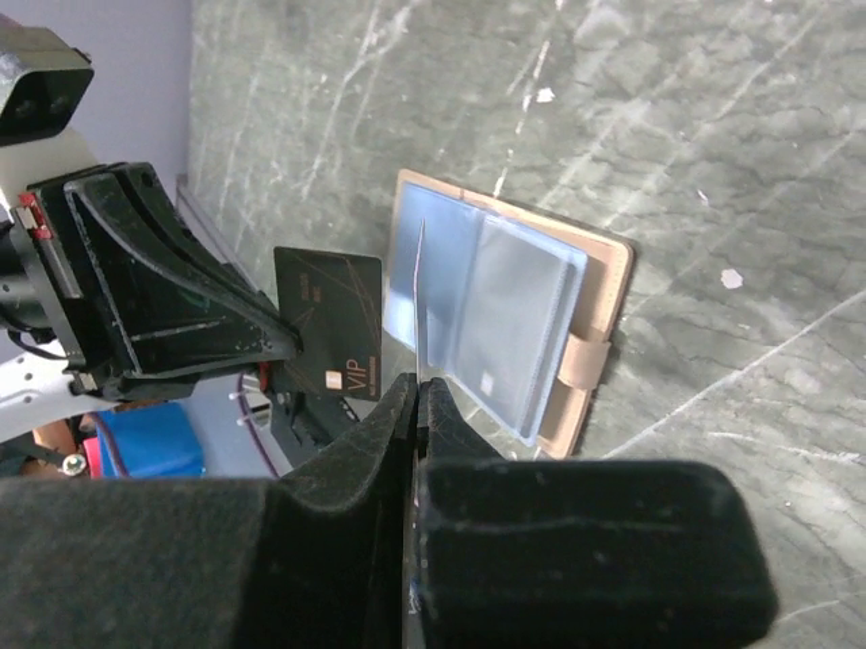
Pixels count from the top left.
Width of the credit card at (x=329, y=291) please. about 48 mm
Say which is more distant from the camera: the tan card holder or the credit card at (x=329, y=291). the credit card
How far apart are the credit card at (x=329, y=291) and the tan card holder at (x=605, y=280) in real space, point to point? about 129 mm
